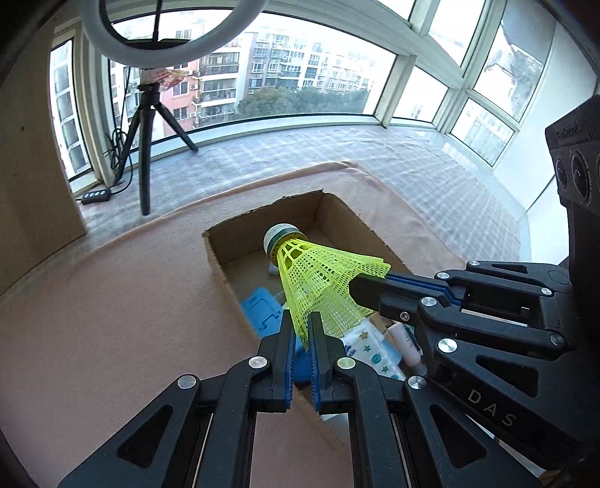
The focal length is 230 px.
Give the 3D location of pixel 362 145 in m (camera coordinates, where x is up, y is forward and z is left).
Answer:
(0.307, 0.573, -0.169)

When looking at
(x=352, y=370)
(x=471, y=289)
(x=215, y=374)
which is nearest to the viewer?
(x=352, y=370)

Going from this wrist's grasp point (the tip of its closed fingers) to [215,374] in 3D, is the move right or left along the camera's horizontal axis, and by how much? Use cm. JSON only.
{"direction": "left", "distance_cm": 8.4}

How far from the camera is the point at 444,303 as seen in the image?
84 millimetres

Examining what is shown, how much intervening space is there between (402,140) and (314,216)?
643 mm

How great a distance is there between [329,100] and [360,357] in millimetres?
697

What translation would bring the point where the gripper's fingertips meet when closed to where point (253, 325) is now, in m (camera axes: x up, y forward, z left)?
(-0.032, 0.083, 0.047)

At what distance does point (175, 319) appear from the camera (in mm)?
214

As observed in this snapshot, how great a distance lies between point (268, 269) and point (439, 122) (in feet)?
4.783

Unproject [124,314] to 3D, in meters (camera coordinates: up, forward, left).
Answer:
(-0.065, 0.199, 0.201)

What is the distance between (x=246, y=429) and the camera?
47 millimetres

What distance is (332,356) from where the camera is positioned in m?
0.081

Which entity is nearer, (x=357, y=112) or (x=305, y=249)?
(x=305, y=249)

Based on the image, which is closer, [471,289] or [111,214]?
[471,289]

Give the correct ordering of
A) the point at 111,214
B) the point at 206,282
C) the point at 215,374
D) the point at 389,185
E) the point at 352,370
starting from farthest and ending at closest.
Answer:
the point at 389,185 > the point at 111,214 > the point at 206,282 > the point at 215,374 > the point at 352,370

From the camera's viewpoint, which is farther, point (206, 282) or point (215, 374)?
point (206, 282)

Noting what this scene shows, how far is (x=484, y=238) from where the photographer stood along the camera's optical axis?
46.0 centimetres

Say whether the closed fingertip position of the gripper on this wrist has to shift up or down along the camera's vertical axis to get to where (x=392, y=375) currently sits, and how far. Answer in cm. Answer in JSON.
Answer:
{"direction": "down", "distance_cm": 6.3}

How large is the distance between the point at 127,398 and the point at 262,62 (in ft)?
2.119

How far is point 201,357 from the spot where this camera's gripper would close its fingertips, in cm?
13.8

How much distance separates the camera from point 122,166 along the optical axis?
0.956 feet

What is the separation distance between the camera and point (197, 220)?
298mm

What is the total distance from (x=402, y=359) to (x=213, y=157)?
1.502 ft

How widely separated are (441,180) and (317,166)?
1.401 feet

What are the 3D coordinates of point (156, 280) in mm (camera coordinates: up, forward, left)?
(-28, 234, 172)

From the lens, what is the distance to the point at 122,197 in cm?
29.6

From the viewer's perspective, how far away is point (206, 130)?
430 mm
